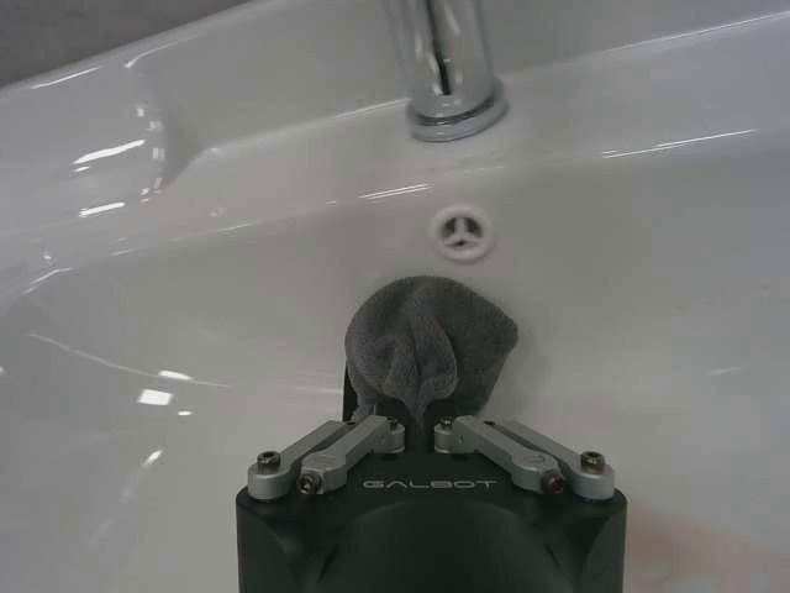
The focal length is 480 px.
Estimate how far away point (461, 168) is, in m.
0.21
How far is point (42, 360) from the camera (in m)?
0.25
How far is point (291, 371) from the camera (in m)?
0.27
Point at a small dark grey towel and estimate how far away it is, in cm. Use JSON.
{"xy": [426, 340], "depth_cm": 19.3}
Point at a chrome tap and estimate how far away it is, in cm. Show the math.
Position in the image: (457, 93)
Edge pixels: (403, 73), (488, 55)
Size in the image = sqrt((488 - 403)^2 + (73 - 55)^2) = 87 px
Real size ≈ 3.9 cm
Depth = focal length * real size / size in the image = 480 * 3.9 / 87 = 21.5 cm
